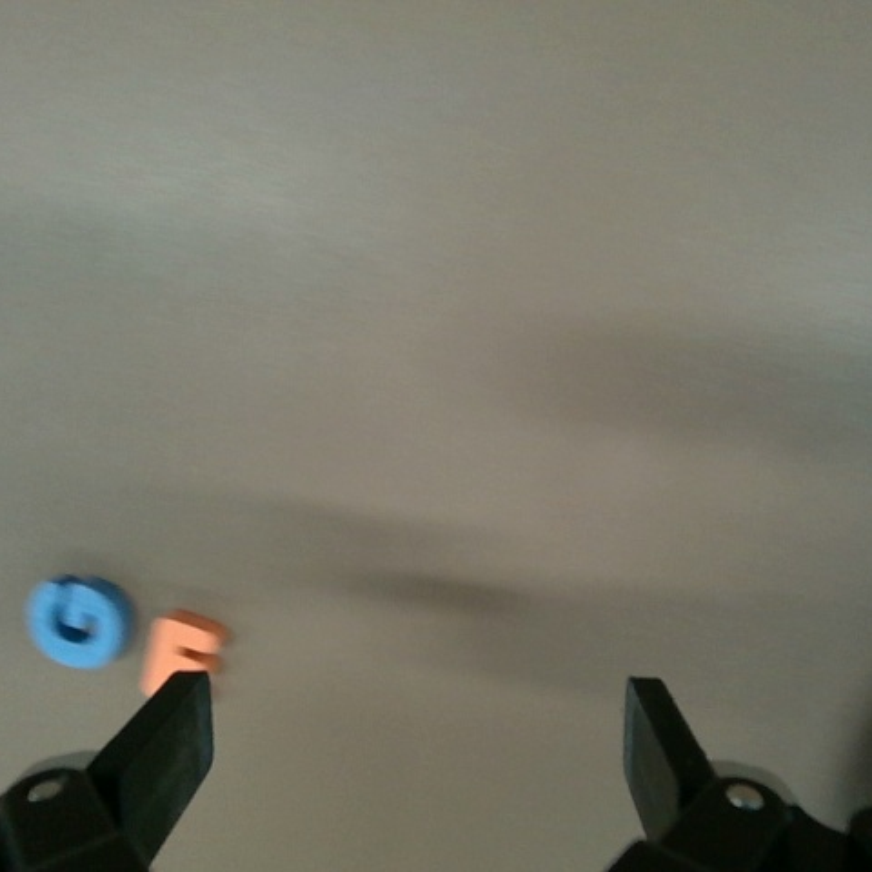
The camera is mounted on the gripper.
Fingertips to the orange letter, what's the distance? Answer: 111 mm.
